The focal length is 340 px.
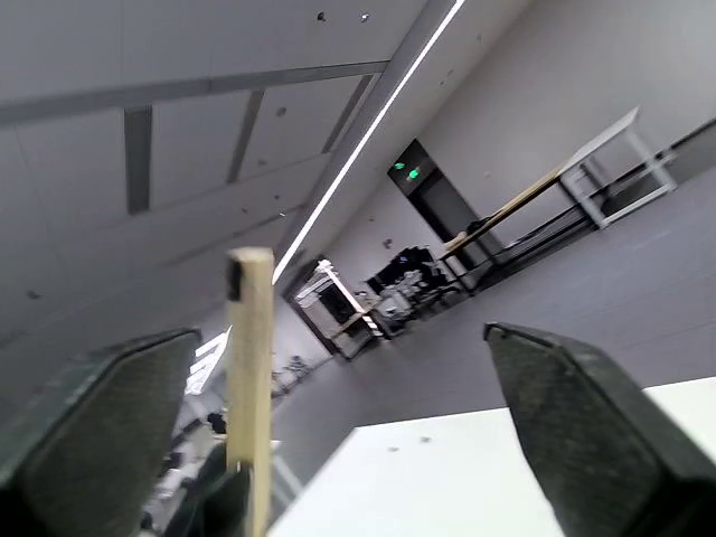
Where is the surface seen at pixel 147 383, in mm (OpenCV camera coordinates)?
(-45, 19, 73)

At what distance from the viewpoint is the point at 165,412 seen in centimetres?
8.1

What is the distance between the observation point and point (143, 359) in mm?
73

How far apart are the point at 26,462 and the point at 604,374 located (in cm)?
9.6

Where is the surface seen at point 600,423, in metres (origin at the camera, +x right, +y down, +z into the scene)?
(0.041, 0.022, 0.057)

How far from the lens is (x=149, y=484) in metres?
0.075

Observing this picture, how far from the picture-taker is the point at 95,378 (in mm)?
63

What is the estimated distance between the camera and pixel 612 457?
2.15 inches

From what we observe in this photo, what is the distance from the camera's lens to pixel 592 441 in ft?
0.191

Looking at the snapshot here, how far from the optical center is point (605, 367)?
64mm

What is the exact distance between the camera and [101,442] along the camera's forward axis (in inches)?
2.39

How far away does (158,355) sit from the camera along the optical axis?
0.078m

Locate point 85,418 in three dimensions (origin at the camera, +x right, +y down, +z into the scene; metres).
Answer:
(-0.047, 0.022, 0.059)
